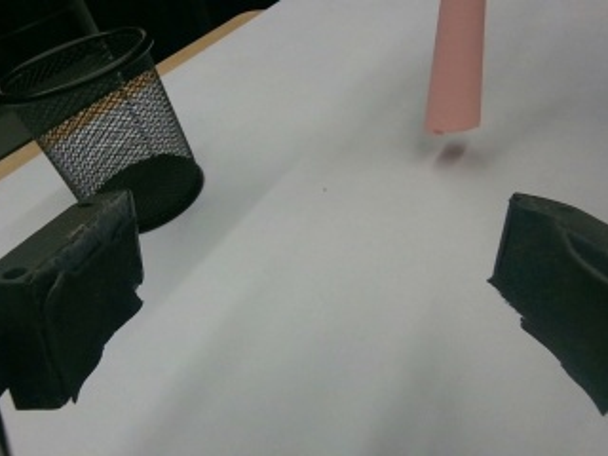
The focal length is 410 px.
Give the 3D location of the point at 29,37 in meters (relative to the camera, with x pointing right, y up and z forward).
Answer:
(-1.055, 0.734, 1.533)

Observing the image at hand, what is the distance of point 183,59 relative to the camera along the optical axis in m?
0.548

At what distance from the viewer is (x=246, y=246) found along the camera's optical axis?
232 mm

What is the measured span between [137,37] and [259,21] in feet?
1.156

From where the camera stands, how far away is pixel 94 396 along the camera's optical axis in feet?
0.590

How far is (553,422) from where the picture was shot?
141 millimetres

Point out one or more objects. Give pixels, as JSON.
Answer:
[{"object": "mesh cup", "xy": [109, 122]}]

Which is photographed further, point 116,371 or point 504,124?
point 504,124

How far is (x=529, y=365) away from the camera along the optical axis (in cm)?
15.7

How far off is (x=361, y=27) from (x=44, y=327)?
0.465 m

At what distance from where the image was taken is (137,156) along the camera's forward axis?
238 millimetres

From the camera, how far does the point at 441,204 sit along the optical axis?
22.8 cm

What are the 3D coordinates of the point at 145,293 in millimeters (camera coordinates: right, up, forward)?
(-86, -35, 220)

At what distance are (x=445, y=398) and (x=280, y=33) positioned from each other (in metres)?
0.461

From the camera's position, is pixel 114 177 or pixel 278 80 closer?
pixel 114 177

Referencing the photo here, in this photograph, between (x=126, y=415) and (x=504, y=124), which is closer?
(x=126, y=415)

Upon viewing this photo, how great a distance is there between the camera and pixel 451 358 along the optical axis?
0.164 meters

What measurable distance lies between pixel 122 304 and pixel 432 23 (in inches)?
17.09
